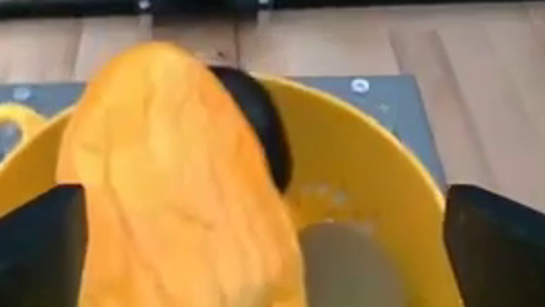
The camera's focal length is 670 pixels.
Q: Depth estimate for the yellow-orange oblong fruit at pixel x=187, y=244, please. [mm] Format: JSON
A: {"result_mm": 145}
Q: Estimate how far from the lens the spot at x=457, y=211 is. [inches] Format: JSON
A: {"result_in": 4.3}
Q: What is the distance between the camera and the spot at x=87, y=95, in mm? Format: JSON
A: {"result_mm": 168}
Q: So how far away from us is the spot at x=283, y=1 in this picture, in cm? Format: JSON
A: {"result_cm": 60.7}
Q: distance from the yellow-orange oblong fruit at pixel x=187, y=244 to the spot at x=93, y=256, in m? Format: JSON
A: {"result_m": 0.024}
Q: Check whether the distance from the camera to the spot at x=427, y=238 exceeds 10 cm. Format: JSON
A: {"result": true}
